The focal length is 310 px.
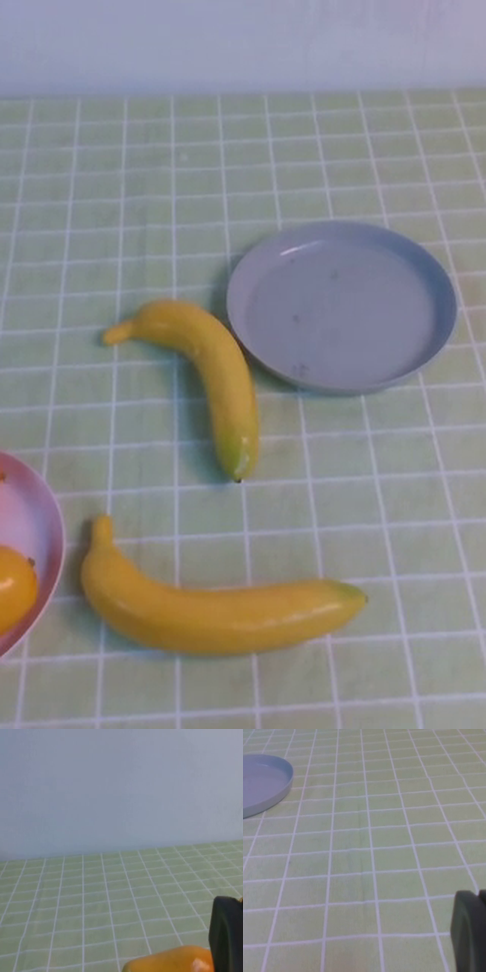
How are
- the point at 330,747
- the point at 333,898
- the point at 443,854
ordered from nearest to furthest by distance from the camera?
1. the point at 333,898
2. the point at 443,854
3. the point at 330,747

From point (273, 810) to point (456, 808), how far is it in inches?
10.26

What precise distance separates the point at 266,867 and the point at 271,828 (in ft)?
0.264

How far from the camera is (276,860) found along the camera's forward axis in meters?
0.362

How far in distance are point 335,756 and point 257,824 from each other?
23.6 cm

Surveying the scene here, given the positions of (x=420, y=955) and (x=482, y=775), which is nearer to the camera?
(x=420, y=955)

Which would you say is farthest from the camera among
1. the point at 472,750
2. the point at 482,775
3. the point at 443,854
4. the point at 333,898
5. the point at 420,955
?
the point at 472,750

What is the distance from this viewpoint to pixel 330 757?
0.586m

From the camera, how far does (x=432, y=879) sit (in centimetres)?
32.3

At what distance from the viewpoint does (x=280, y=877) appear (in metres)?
0.339

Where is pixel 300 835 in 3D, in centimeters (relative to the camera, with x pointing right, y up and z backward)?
(-8.3, 1.9, -39.9)

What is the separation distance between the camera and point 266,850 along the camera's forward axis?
1.240 ft

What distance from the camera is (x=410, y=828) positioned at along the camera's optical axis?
1.298 feet

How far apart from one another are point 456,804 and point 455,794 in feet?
0.095

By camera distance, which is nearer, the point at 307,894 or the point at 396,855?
the point at 307,894

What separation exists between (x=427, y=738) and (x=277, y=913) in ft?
1.564

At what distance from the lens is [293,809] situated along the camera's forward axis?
0.450 metres

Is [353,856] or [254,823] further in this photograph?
[254,823]

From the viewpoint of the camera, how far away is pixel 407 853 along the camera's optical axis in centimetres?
35.8

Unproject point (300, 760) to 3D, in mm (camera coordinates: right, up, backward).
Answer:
(-120, 169, -582)

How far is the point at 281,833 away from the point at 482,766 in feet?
1.122

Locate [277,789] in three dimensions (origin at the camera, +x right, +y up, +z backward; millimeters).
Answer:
(-140, 98, -496)

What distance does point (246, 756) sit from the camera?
57.4 cm
